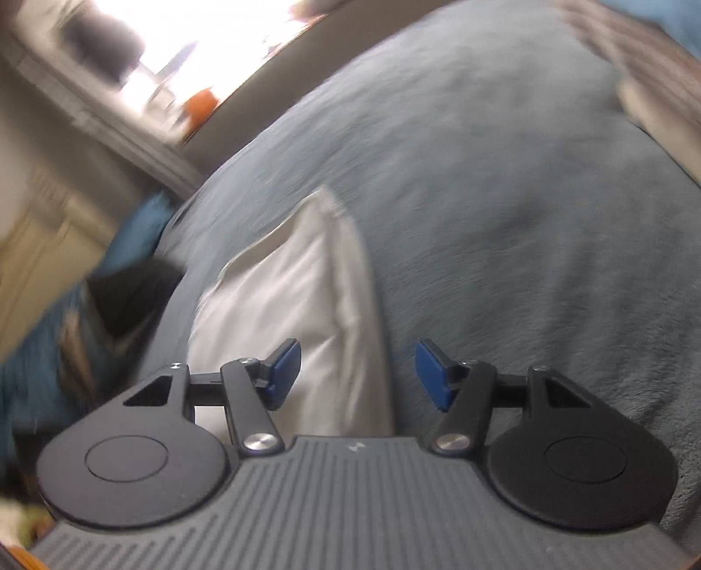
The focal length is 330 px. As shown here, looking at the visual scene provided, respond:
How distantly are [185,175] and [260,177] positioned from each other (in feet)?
4.756

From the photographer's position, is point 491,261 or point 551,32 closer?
point 491,261

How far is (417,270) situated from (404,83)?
0.320 meters

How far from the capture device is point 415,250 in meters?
0.225

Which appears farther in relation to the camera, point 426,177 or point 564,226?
point 426,177

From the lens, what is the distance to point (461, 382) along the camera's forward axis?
9.1 centimetres

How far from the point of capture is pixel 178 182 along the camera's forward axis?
5.349ft

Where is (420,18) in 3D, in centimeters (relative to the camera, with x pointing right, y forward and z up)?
(27.4, 108.4, 110.4)

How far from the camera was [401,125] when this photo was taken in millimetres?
334

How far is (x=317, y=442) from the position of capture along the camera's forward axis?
0.197 feet

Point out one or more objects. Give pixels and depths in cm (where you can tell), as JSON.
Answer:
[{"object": "window", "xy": [175, 48]}, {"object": "blanket", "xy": [525, 219], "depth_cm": 18.2}]

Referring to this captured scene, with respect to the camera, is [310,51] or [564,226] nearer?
[564,226]

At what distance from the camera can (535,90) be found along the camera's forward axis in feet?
0.739

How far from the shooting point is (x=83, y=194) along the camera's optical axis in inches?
53.01

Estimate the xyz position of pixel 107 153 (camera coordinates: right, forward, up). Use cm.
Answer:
(-146.1, 141.8, 70.6)

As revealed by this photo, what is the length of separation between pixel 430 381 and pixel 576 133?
197mm

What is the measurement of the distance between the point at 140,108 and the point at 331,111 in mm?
2096

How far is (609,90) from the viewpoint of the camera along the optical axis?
0.550 feet
